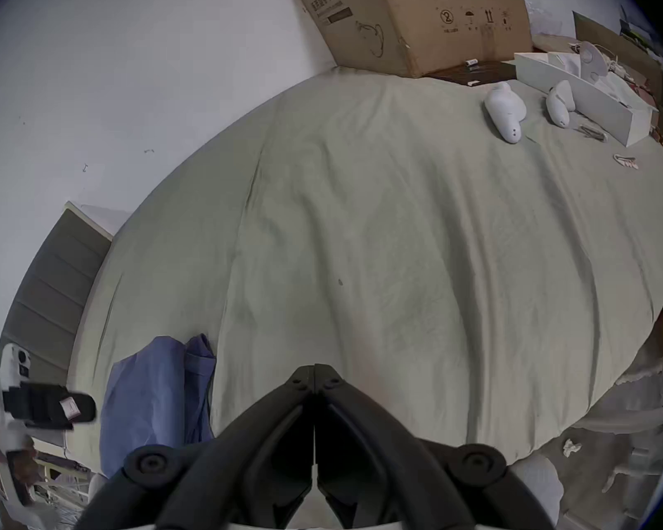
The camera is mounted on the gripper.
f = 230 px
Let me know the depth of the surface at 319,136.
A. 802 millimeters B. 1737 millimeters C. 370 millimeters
C.
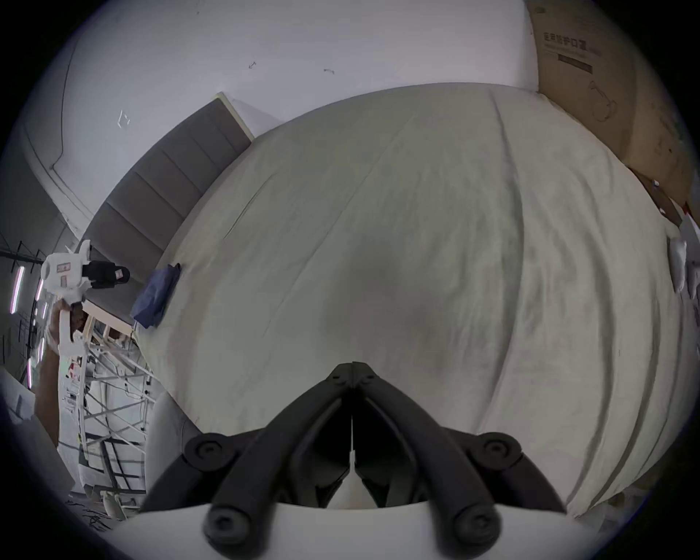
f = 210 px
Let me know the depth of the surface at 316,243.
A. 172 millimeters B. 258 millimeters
B.
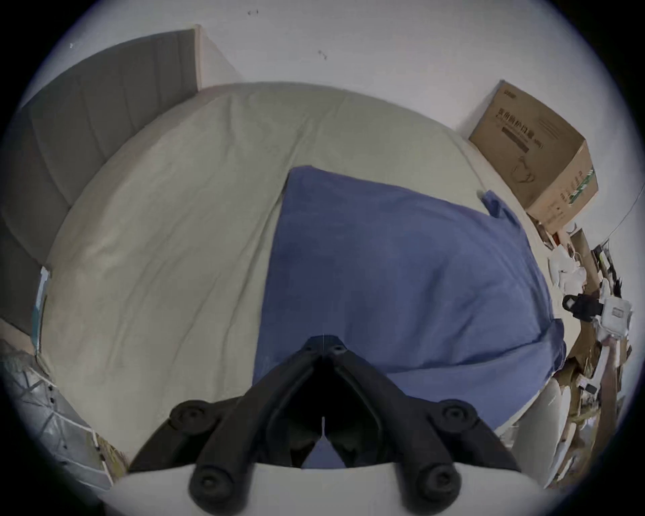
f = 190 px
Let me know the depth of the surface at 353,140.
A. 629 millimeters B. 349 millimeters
B.
